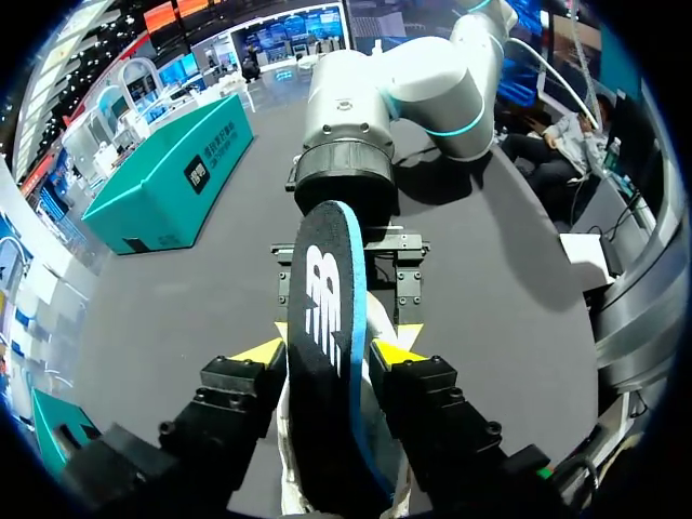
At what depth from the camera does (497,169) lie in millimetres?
344

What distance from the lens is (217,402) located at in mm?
60

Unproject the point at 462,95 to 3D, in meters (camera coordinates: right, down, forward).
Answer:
(0.126, -0.166, 0.163)

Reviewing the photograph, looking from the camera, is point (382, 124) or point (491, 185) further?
point (491, 185)

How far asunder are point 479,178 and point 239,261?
0.41 meters

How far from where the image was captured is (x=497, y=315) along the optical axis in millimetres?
206

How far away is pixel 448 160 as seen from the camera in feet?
1.20

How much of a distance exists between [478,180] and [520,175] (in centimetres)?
12.5

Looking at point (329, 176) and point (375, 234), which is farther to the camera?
point (375, 234)

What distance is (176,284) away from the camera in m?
0.29

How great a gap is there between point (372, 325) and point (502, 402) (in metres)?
0.18

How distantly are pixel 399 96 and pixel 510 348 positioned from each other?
29.6cm

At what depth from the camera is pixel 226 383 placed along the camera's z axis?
6.8 cm

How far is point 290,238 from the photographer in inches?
12.00

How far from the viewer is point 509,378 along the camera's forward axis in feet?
0.54

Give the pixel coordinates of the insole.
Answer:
(325,325)

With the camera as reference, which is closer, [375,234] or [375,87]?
[375,234]

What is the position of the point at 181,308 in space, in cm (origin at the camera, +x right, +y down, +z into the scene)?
(-22.1, 7.0, 26.2)
